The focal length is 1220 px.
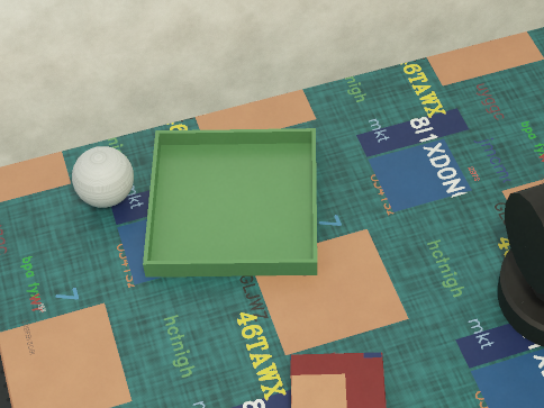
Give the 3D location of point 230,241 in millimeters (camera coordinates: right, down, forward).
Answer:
(-44, 40, 1316)

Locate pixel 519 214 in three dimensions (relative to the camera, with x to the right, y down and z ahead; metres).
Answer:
(0.234, 0.010, 1.153)

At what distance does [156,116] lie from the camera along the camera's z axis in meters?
1.678

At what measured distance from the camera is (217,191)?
1358mm

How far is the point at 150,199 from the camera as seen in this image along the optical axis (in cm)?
132.9

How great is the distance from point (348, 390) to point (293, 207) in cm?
25.0

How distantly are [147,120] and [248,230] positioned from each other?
41.0 cm

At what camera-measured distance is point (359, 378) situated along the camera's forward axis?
3.863 feet

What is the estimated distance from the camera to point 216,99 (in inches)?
66.50

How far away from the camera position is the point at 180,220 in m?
1.335

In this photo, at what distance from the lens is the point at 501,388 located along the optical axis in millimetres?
1196

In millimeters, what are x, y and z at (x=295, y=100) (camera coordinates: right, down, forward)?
(27, -122, 1443)

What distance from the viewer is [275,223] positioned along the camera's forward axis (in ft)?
4.358

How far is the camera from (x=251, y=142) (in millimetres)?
1397
